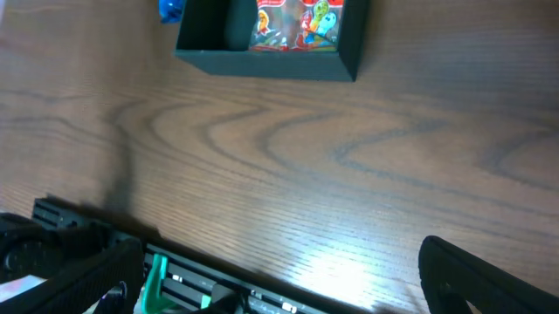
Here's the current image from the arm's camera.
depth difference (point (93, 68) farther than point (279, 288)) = 19 cm.
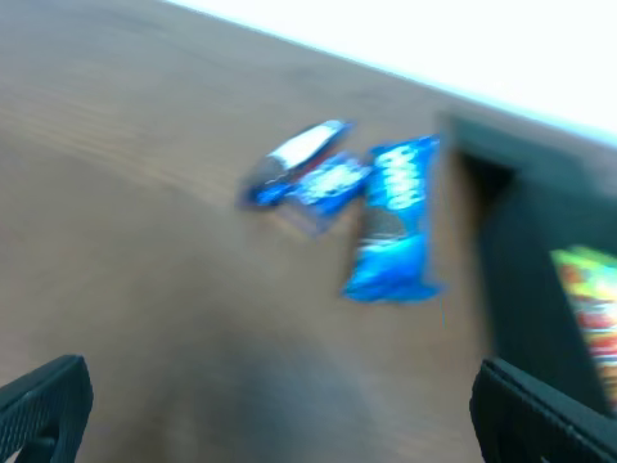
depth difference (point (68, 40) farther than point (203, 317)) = 16 cm.
